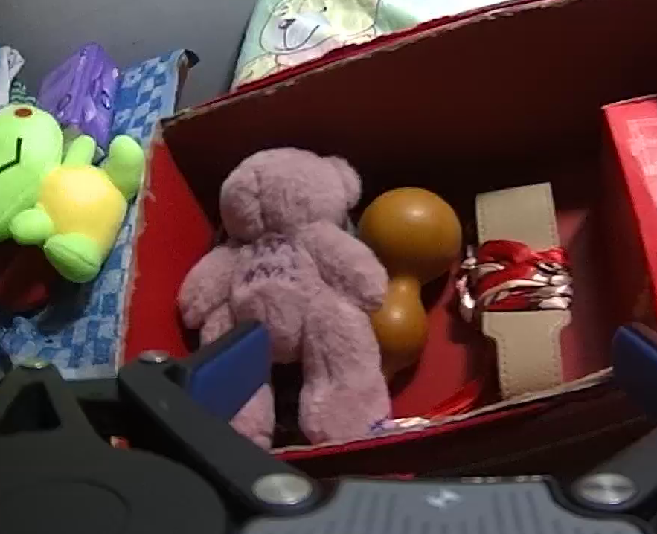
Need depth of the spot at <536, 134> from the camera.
298 millimetres
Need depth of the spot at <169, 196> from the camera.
283 millimetres
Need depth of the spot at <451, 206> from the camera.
321 millimetres
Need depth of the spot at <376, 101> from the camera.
278 millimetres
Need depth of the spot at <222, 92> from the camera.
766 millimetres
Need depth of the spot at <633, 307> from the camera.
229 millimetres
